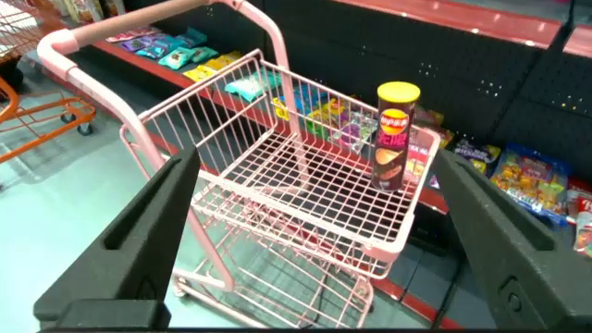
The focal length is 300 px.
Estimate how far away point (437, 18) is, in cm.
53.7
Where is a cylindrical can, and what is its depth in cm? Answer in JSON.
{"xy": [398, 92], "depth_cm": 50.0}
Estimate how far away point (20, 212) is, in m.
1.299
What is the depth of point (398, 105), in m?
0.491
